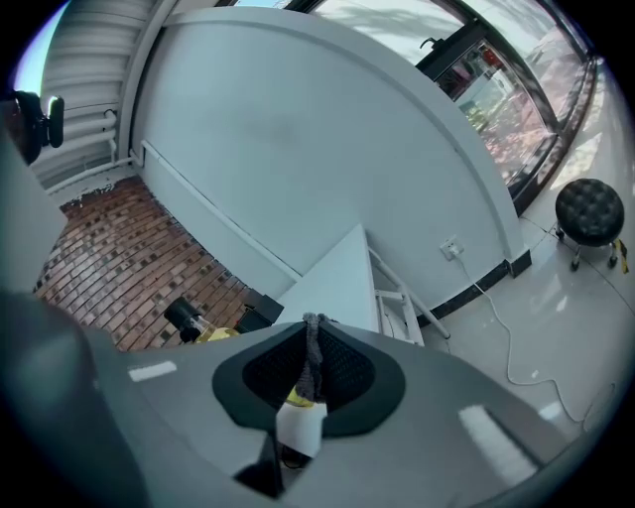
1. Which is at a greater distance from the camera, the thin grey cloth @ (311, 360) or pixel (259, 253)?
pixel (259, 253)
2. Distance of pixel (276, 171) from the lens (millimetres)?
537 millimeters
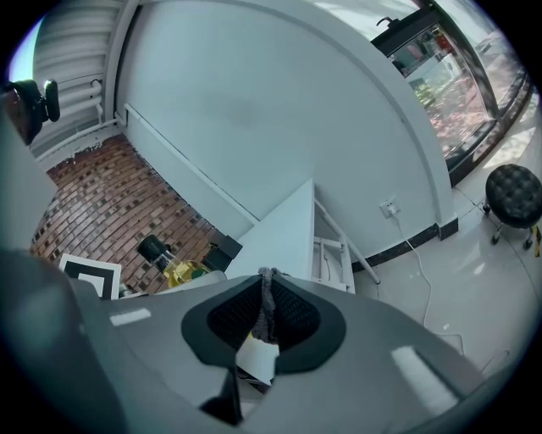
3. Which is at a greater distance from the camera, the bottle @ (174, 266) or pixel (197, 190)?
pixel (197, 190)
4. Distance of pixel (168, 178) from the lens (millimetres)?
864 millimeters
